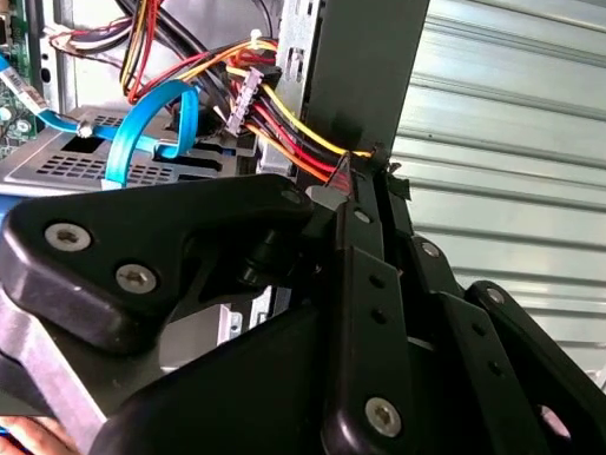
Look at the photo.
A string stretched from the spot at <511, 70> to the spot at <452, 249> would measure 15.9 cm.
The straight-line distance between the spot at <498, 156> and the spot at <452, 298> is 31.6 cm.
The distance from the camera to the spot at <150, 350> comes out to 7.5 cm.
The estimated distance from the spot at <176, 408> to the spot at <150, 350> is 1.6 cm.
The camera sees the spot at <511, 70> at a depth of 34.9 cm.
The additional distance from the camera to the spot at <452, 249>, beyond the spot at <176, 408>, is 35.6 cm.
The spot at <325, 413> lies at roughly 6.6 cm from the camera.
